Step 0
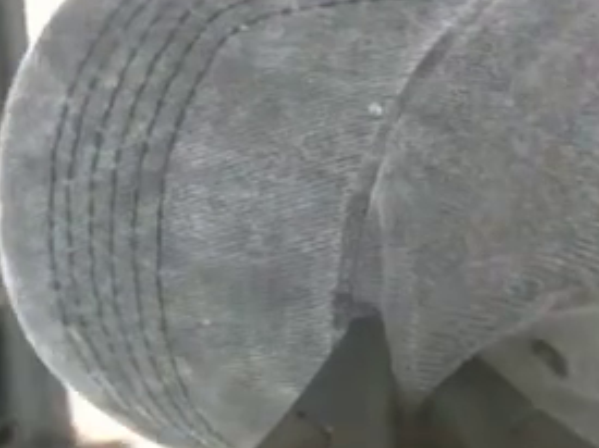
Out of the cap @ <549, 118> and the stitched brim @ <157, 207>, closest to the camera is the cap.
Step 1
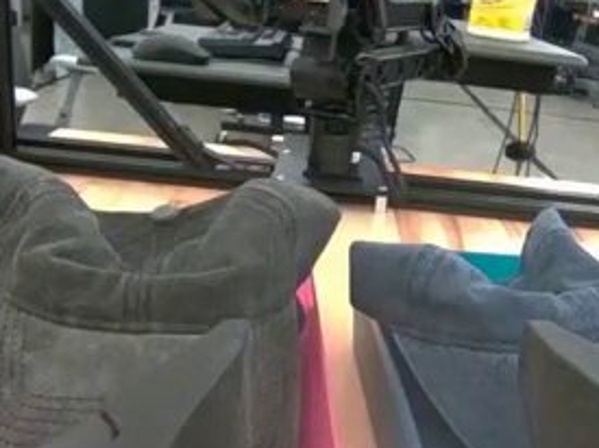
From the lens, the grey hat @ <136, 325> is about 272 millimetres away.
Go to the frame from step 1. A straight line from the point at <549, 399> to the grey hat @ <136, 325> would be 203 millimetres long.
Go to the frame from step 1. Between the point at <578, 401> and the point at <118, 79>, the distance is 738 millimetres.
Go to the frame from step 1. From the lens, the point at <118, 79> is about 765 millimetres away.
